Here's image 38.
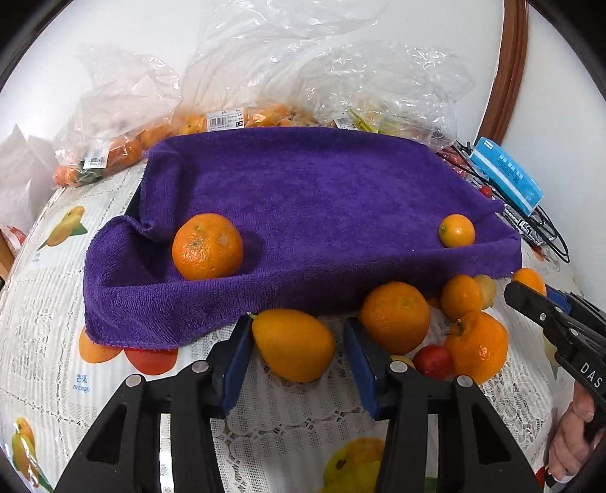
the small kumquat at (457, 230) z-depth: 159 millimetres
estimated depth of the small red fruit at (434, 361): 98 millimetres
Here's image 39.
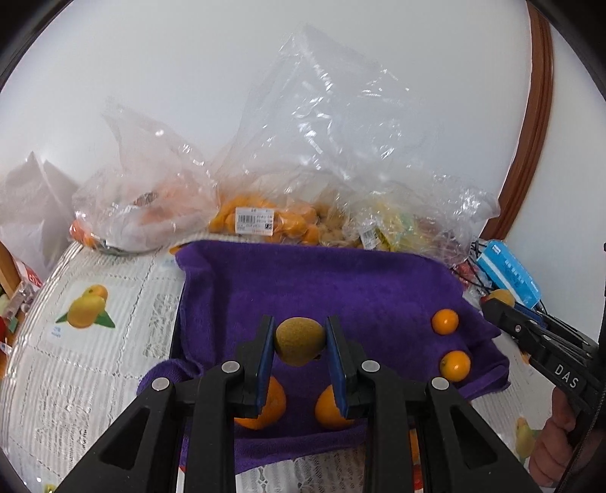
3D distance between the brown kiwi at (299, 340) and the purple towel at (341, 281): 189 millimetres
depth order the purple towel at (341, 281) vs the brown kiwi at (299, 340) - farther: the purple towel
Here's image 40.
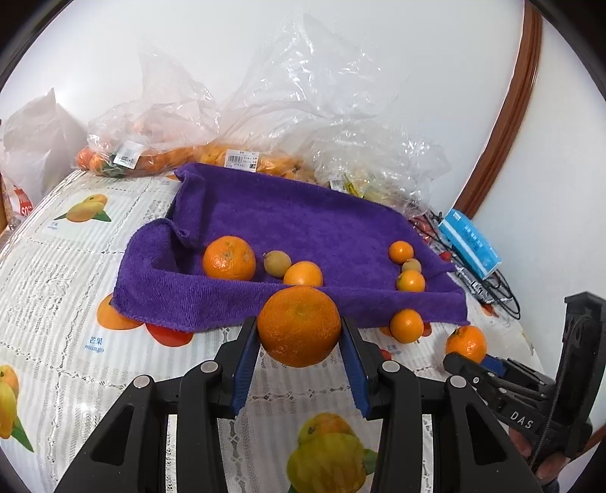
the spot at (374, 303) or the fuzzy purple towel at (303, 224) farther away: the fuzzy purple towel at (303, 224)
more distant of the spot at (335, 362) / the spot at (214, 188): the spot at (214, 188)
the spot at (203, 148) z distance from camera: 325 millimetres
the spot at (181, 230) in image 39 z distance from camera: 210 millimetres
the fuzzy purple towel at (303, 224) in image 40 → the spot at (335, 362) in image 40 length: 183 millimetres
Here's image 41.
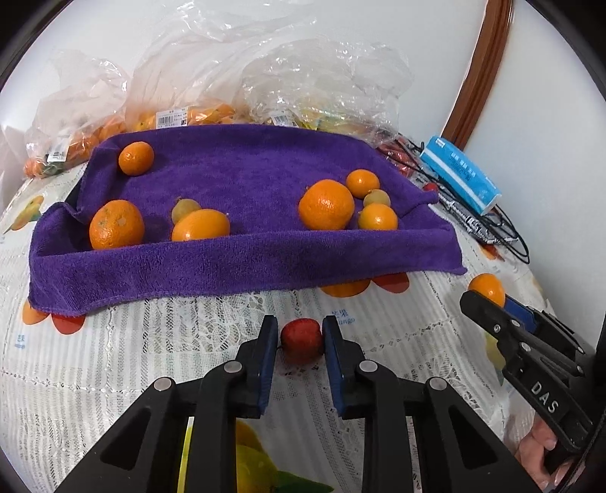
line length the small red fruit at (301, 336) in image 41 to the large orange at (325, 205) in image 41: 90 millimetres
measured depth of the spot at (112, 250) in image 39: 228 millimetres
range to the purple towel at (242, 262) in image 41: 124 millimetres
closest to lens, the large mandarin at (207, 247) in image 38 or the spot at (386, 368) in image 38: the spot at (386, 368) in image 38
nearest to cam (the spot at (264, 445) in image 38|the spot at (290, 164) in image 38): the spot at (264, 445) in image 38
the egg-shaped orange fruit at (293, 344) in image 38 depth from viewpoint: 96 millimetres
